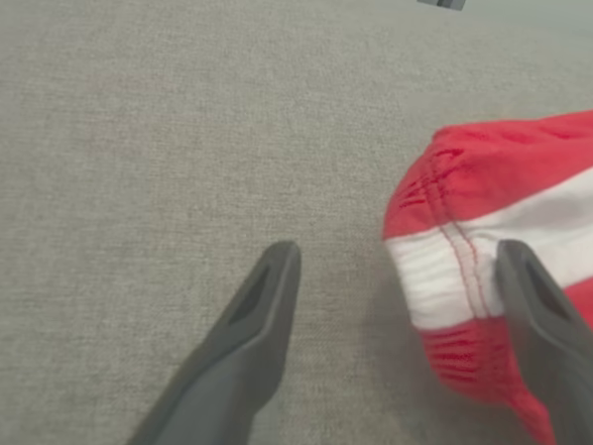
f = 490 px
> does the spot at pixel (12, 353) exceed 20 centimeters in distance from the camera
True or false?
False
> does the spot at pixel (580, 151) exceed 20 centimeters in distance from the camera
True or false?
False
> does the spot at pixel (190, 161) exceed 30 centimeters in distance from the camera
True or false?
False
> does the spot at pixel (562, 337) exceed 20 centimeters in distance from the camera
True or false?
False
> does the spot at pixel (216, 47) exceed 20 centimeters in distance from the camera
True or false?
True
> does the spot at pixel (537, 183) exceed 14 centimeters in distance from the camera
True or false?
False
